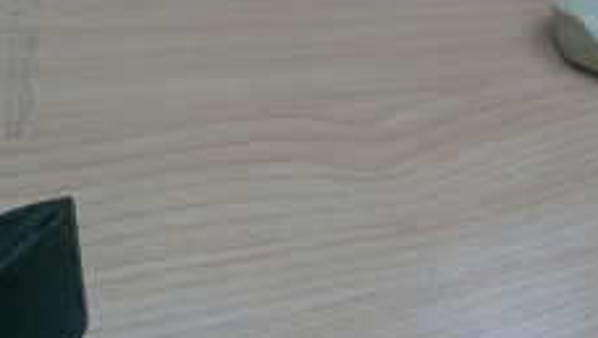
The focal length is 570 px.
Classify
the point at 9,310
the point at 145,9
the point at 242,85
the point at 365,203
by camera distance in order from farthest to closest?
the point at 145,9 → the point at 242,85 → the point at 365,203 → the point at 9,310

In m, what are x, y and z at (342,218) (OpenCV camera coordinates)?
(0.013, 0.015, 0.174)

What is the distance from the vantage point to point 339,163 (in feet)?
0.64

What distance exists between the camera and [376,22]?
0.28 m

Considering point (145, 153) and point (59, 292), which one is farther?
point (145, 153)

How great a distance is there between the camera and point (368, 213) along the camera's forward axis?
0.18m

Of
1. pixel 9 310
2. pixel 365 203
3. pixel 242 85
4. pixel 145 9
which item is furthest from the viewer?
pixel 145 9

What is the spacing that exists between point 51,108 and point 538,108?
18.7 centimetres

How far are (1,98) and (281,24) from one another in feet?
0.41

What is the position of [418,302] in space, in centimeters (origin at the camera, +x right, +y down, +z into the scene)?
(3.2, 3.6, 15.1)

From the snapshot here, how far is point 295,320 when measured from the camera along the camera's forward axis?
144 mm

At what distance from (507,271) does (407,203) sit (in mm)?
37

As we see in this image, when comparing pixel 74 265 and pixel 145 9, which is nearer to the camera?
pixel 74 265

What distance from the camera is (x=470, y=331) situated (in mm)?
144

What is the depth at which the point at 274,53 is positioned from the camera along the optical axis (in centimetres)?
24.8

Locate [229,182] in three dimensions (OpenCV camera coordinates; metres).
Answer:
(-0.022, 0.004, 0.183)

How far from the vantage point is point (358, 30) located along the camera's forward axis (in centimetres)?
27.0

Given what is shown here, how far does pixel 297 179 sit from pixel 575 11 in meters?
0.16

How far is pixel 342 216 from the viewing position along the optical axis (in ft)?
0.57

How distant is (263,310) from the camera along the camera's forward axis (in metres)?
0.15

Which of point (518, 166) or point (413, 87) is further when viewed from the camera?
point (413, 87)

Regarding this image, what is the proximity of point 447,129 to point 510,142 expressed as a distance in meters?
0.02
